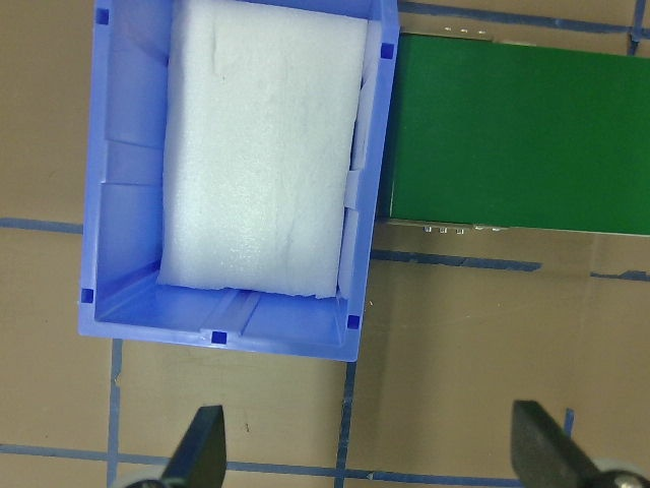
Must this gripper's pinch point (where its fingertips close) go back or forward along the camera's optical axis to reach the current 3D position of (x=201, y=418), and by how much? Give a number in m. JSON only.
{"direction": "back", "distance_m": 0.025}

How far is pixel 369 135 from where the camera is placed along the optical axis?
0.326m

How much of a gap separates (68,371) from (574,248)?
0.531 meters

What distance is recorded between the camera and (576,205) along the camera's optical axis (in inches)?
15.73

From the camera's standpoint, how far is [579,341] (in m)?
0.493

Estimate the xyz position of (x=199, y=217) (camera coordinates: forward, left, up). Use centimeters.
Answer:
(43.1, 11.7, 2.6)

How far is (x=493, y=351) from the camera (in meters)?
0.491

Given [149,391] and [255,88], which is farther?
[149,391]

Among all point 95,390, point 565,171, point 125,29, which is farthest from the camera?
point 95,390

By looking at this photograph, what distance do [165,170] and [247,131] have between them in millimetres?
82

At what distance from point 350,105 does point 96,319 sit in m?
0.273

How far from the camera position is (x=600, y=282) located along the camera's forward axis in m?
0.486

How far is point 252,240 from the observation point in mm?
435

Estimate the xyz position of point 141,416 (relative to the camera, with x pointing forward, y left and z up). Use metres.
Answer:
(0.489, 0.193, -0.177)

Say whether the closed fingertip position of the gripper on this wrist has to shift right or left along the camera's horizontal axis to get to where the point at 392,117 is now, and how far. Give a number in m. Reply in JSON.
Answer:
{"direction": "right", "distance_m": 0.041}

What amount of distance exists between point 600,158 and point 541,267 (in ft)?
0.425

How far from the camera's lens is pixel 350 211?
389mm

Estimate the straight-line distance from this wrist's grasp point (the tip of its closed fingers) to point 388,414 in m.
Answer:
0.361

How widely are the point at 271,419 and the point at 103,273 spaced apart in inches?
9.66

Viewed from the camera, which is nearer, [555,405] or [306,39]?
[306,39]

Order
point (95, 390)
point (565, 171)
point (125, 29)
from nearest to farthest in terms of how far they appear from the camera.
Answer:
point (125, 29)
point (565, 171)
point (95, 390)

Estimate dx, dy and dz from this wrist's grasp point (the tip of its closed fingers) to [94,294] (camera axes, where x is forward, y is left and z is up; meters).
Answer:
(0.170, 0.176, 0.023)

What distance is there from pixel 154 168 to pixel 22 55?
0.584ft

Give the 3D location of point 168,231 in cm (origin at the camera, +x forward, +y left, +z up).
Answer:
(43.1, 14.6, 1.3)

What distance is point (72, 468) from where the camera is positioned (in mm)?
493

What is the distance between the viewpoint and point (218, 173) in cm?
42.7

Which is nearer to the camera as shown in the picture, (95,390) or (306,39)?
(306,39)
